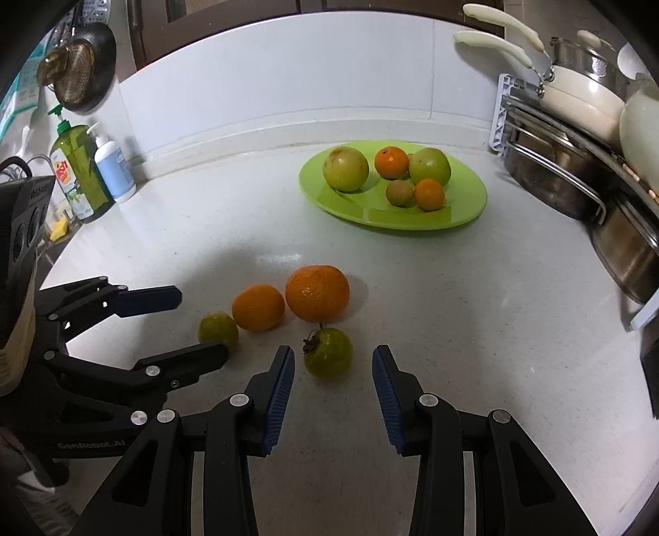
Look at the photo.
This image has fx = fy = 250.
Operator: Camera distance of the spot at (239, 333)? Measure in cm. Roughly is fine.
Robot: 17 cm or so.
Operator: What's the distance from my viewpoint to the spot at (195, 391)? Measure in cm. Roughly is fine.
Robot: It's roughly 14 cm from the lens.
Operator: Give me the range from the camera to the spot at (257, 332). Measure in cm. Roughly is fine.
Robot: The spot at (257, 332) sits about 17 cm away.
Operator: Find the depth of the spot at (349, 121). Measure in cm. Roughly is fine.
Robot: The camera is 36 cm from the spot at (349, 121).
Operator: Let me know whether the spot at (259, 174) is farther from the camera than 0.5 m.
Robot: No
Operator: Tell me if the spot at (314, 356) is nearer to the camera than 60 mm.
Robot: No
